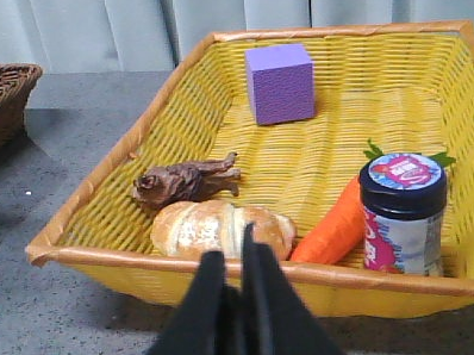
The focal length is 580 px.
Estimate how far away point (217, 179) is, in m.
0.446
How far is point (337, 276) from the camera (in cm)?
30.2
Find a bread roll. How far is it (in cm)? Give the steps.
Location: (218, 228)
Edges: (151, 228), (296, 233)
Size in the image = sqrt((296 - 151)**2 + (233 - 228)**2) = 145 px
Physical size ~ 9.5 cm
Distance from the camera = focal length * physical size / size in the image = 580 * 9.5 / 145 = 38.0 cm
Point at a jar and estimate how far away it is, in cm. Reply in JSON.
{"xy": [404, 213], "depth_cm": 32.6}
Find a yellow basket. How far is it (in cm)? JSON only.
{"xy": [148, 260], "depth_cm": 32.6}
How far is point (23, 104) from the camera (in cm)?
65.5
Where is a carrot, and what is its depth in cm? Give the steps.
Location: (334, 223)
Edges: (324, 217), (356, 245)
Size in the image = sqrt((356 - 324)**2 + (245 - 217)**2) = 43 px
Physical size ~ 2.7 cm
Distance from the camera = focal length * physical size / size in the image = 580 * 2.7 / 43 = 36.4 cm
